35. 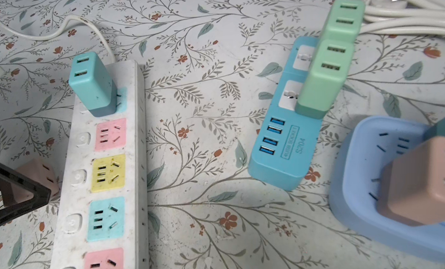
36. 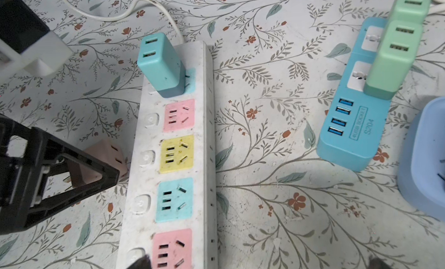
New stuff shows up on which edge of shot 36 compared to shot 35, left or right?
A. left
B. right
A
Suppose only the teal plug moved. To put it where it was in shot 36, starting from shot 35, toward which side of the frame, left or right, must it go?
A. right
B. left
A
